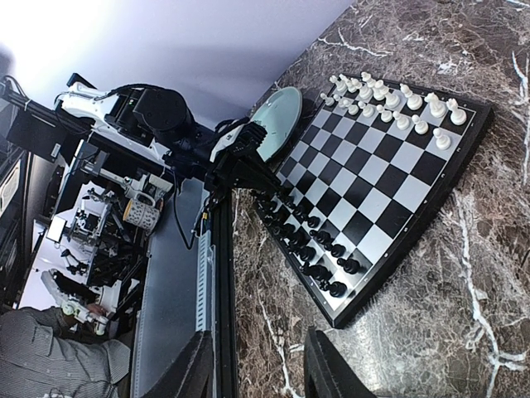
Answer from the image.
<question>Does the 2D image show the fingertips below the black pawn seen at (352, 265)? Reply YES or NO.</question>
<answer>YES.</answer>
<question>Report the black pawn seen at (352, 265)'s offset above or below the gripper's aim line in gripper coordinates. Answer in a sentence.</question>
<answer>The TCP, moving up or down in the gripper frame to center on the black pawn seen at (352, 265), needs to go 94 millimeters down.</answer>
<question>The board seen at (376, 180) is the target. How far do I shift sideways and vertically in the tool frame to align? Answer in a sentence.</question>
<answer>The alignment correction needed for the board seen at (376, 180) in the gripper's own frame is 134 millimeters to the right and 23 millimeters down.</answer>
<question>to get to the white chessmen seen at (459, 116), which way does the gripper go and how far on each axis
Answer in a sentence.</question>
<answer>In the tool frame, the white chessmen seen at (459, 116) is offset from the fingertips by 204 millimeters to the right, 64 millimeters up and 182 millimeters forward.</answer>
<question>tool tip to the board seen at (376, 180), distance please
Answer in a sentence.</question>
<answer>The board is located 259 millimeters from the end effector's fingertips.</answer>
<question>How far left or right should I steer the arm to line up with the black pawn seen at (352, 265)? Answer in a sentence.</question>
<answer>The lateral offset of the black pawn seen at (352, 265) from the gripper fingertips is 97 millimeters to the right.</answer>
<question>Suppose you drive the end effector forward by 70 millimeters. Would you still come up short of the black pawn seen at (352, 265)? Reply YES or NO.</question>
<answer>YES</answer>
